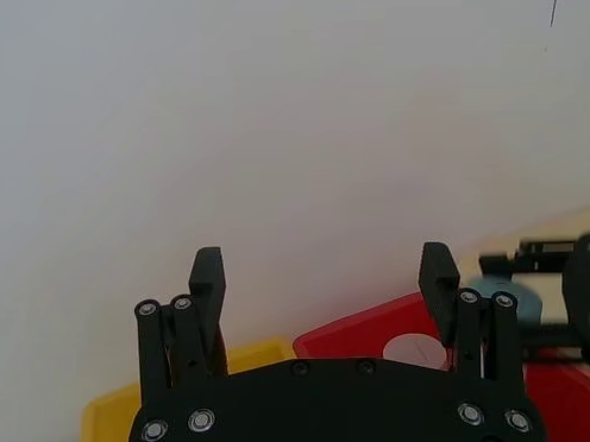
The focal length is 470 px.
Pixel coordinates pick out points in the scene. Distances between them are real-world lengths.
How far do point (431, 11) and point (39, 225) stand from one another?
1.254 feet

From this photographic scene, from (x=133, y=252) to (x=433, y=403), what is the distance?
34.0cm

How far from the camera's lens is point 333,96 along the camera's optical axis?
16.34 inches

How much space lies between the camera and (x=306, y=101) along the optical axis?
0.408 metres

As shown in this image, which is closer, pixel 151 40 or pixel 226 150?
pixel 151 40

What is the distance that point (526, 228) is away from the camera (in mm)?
562

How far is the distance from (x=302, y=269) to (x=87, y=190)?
0.206 m

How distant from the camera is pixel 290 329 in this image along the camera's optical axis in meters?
0.475

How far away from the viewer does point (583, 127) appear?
0.526 metres

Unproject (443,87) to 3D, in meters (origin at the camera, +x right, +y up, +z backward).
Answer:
(0.146, 0.132, -0.450)

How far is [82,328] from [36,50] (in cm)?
23.7

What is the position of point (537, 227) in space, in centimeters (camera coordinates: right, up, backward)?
(29.6, -0.8, -56.2)

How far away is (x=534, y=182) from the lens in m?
0.541

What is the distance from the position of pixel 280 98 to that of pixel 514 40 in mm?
251

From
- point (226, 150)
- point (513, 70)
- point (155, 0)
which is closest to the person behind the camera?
point (155, 0)

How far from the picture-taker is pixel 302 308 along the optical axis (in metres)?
0.473

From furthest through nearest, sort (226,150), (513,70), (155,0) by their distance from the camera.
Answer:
(513,70)
(226,150)
(155,0)

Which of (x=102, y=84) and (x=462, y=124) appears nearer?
(x=102, y=84)

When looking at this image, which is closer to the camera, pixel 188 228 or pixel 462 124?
pixel 188 228

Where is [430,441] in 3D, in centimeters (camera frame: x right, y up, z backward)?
(2.9, -4.7, -10.0)

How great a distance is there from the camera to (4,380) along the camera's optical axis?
423 millimetres

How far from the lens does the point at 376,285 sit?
50.1 cm

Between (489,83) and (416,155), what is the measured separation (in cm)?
10.5
